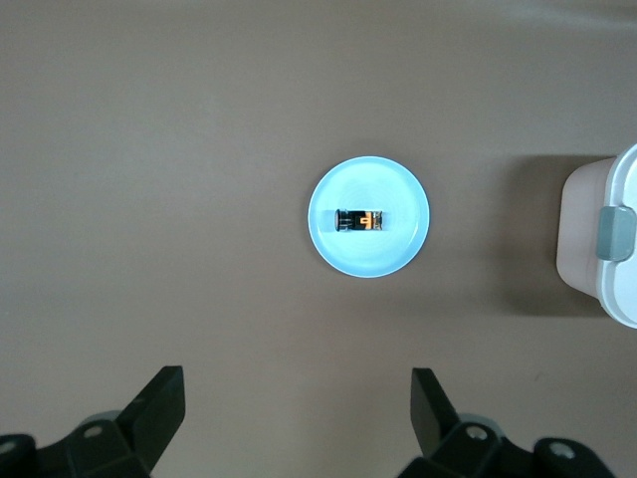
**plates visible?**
Yes.

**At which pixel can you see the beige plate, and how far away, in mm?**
No beige plate in view, so I can't say.

